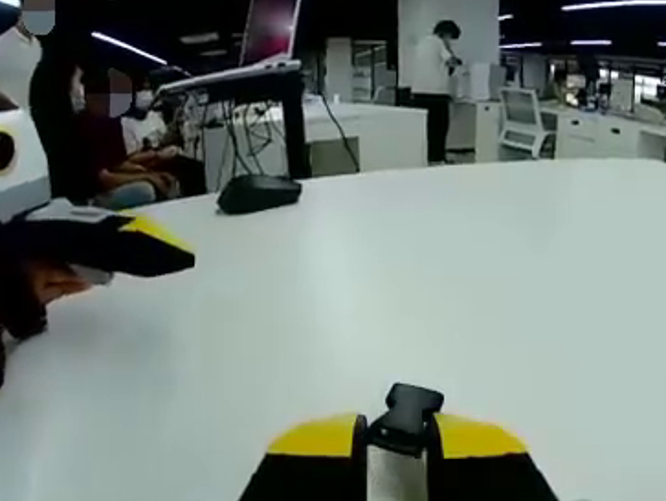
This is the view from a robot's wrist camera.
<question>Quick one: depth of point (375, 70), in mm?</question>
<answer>About 5198 mm.</answer>
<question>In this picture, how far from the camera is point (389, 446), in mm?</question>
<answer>About 120 mm from the camera.</answer>
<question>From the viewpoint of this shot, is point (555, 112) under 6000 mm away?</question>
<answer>Yep</answer>
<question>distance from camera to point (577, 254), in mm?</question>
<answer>Roughly 281 mm.</answer>
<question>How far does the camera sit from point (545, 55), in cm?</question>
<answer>Somewhere near 469 cm.</answer>
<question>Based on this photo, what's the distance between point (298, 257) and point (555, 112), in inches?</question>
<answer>Around 118 in, point to point.</answer>
